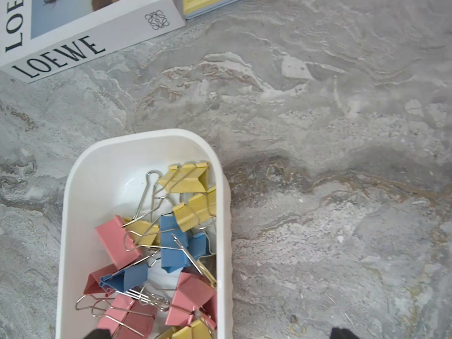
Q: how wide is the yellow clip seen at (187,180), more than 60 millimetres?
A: No.
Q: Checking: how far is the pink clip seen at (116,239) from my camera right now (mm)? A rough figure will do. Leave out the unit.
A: 252
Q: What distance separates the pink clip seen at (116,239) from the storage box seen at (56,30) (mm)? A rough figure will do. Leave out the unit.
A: 264
